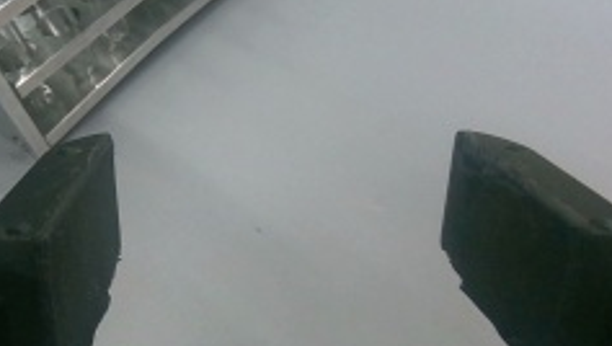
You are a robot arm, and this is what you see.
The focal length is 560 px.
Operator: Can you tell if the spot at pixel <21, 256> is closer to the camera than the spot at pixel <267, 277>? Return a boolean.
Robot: true
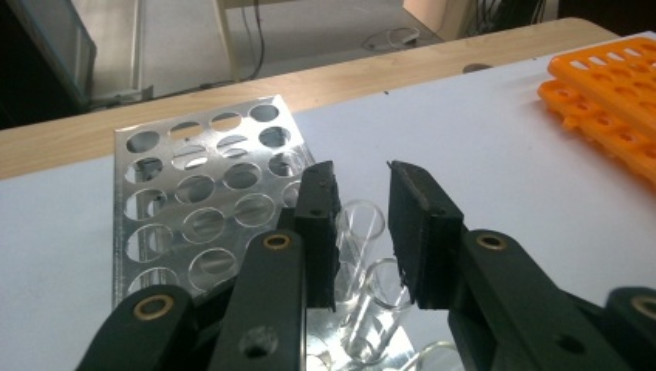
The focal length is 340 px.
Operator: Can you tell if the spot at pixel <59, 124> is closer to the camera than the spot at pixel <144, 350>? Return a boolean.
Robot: false
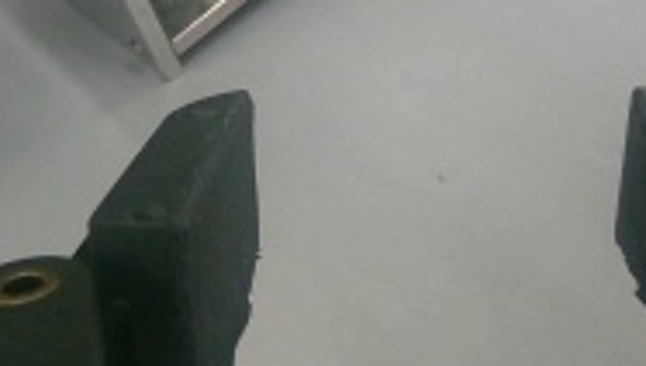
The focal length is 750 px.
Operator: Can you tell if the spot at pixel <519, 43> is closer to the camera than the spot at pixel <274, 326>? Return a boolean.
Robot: false
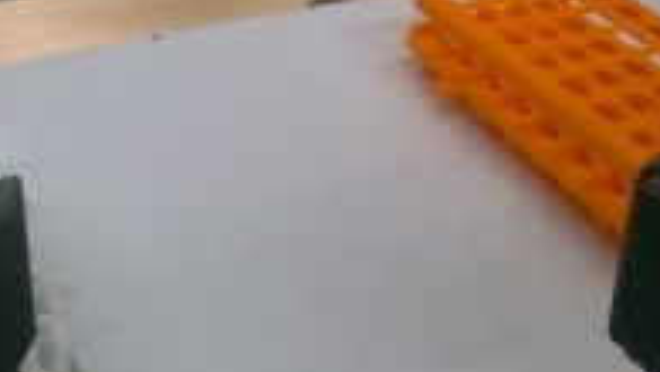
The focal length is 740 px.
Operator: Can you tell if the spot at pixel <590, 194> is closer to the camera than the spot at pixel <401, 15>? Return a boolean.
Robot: true
